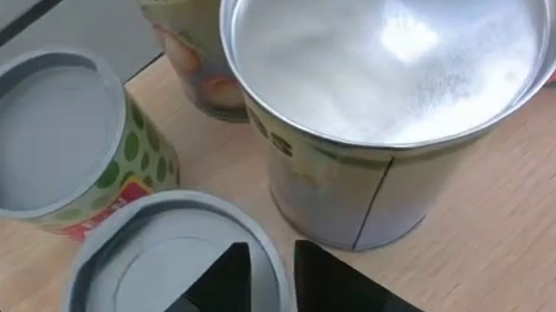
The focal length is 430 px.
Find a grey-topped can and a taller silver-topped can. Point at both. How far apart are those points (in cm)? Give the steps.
Grey-topped can: pixel (135, 248), depth ≈ 12.7 cm
Taller silver-topped can: pixel (395, 53), depth ≈ 8.6 cm
Gap across the image ≈ 7.7 cm
Depth gap = 12.7 - 8.6 = 4.1 cm
Distance = √(gap across the image² + depth gap²) = √(7.7² + 4.1²) = 8.7 cm
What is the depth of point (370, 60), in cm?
8.6
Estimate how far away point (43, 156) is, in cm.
14.5
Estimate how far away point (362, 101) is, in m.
0.08
